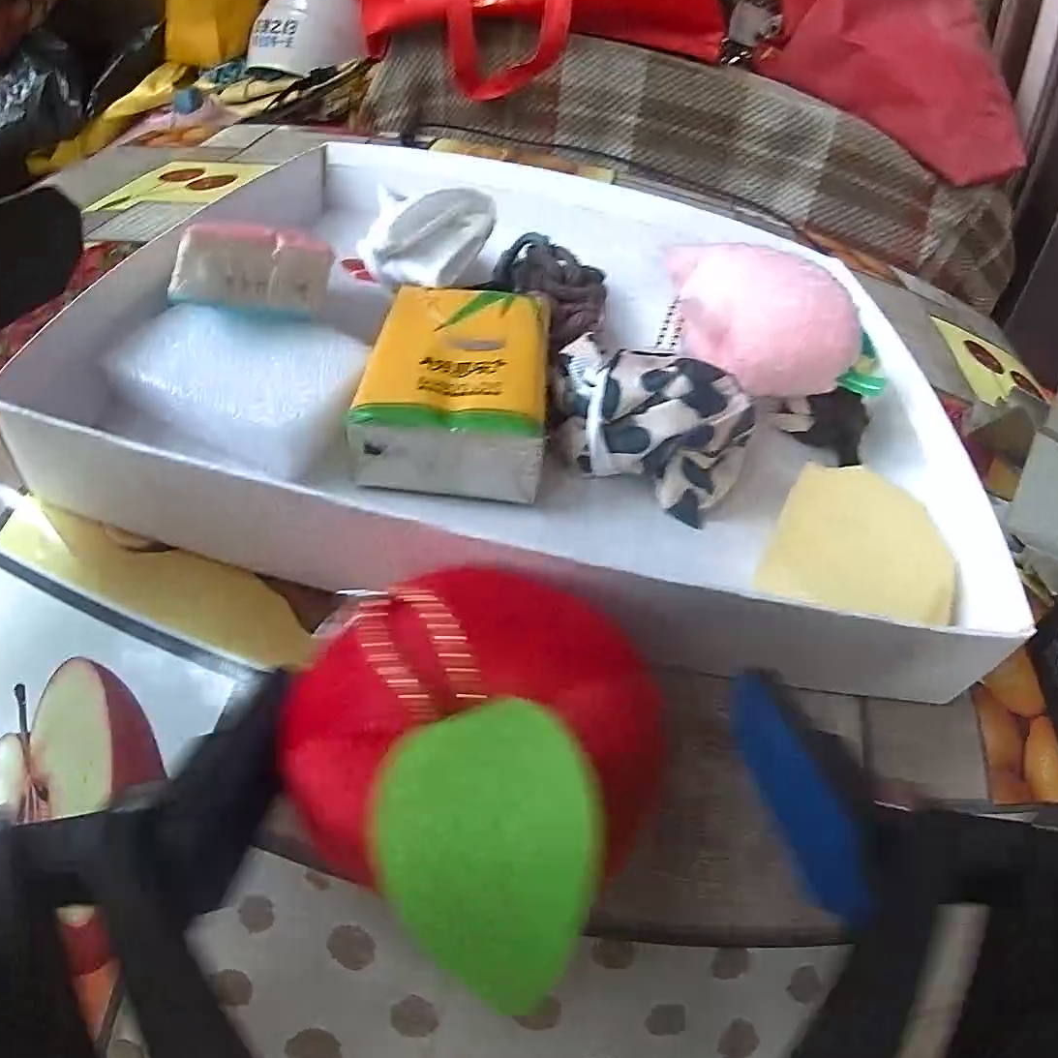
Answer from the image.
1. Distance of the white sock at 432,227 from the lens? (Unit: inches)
Roughly 7.3 in.
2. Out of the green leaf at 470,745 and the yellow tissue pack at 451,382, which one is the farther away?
The yellow tissue pack.
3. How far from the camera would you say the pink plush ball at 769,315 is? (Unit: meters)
Roughly 0.170 m.
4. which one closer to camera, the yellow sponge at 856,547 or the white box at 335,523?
The white box.
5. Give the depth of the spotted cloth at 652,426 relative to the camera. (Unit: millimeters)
Roughly 158 mm.
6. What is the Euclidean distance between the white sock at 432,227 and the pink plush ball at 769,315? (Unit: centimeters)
Roughly 11.5 cm.
